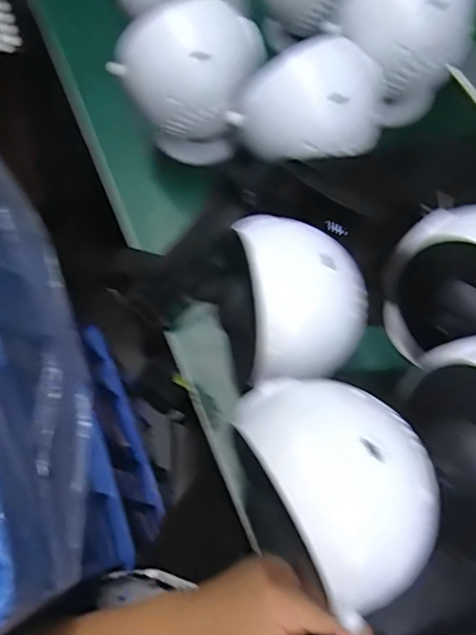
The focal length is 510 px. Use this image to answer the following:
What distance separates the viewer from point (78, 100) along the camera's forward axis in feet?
1.66

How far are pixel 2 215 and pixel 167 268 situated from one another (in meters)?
0.13

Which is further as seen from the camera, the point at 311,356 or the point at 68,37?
the point at 68,37

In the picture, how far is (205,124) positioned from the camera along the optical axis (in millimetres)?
405

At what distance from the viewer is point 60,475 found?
0.35 meters

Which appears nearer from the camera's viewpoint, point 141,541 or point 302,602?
point 302,602

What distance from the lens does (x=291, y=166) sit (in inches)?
14.33

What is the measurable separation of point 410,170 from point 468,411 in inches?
8.43

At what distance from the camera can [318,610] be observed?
0.928ft

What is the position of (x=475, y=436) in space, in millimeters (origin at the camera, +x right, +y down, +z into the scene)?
(116, 58, 249)

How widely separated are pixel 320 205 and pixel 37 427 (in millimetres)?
266

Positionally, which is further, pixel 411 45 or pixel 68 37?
pixel 68 37

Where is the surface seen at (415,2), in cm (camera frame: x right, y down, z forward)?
(13.3, -23.6, 38.2)

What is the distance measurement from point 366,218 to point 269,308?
5.74 inches

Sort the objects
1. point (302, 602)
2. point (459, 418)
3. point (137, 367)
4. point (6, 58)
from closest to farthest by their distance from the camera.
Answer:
1. point (459, 418)
2. point (302, 602)
3. point (6, 58)
4. point (137, 367)

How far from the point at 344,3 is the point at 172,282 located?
0.26 meters

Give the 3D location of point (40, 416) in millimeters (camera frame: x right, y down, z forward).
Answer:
(-133, 66, 342)

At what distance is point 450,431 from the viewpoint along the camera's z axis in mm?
259

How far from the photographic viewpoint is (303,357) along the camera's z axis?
29.5cm

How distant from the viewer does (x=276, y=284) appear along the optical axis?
28.7cm

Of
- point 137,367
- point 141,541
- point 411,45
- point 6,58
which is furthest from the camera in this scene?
point 137,367

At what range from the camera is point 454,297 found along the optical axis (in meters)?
0.31

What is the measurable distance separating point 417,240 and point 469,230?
0.03 meters
